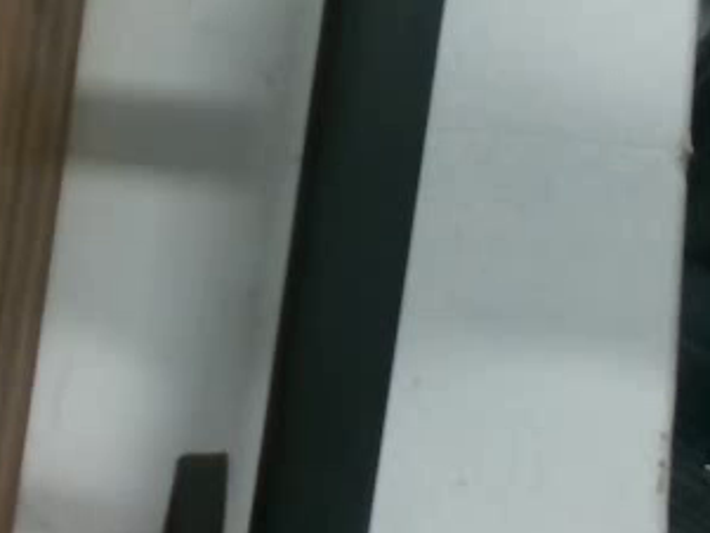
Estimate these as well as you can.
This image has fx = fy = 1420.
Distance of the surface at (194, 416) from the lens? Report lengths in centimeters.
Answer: 25.0 centimeters
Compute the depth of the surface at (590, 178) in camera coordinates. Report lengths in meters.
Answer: 0.251 meters
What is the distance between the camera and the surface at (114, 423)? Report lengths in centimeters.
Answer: 25.0 centimeters
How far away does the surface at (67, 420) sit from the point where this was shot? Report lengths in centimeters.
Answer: 25.0 centimeters
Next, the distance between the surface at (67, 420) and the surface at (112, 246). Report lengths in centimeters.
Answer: 3.2 centimeters
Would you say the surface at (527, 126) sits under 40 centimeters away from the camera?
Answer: yes
